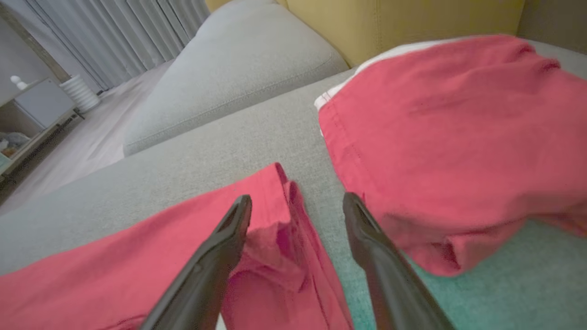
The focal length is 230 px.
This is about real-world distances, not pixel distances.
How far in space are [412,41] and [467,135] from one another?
36.8 cm

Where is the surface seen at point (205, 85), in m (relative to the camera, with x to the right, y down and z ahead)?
(-0.197, -0.217, 0.498)

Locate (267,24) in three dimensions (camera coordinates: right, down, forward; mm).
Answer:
(-87, -529, 740)

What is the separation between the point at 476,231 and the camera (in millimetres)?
95

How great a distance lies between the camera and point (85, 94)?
2.56m

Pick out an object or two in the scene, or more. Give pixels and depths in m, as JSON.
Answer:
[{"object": "garment", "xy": [435, 138], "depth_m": 0.125}, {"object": "low cabinet", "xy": [41, 109], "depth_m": 1.968}]

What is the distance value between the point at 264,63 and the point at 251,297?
0.48m

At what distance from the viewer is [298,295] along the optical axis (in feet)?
0.37

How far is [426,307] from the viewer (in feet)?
0.19

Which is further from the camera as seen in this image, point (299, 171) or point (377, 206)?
point (299, 171)

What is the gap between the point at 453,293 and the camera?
0.10 meters

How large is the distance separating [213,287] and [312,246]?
70 millimetres

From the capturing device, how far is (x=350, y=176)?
0.488 feet

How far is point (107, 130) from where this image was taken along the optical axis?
181.1cm

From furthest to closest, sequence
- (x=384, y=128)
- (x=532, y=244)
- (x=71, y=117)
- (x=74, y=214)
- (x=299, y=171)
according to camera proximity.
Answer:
1. (x=71, y=117)
2. (x=74, y=214)
3. (x=299, y=171)
4. (x=384, y=128)
5. (x=532, y=244)

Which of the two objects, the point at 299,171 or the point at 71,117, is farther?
the point at 71,117

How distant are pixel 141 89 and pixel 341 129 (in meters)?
3.01

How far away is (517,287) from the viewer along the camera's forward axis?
0.311 feet
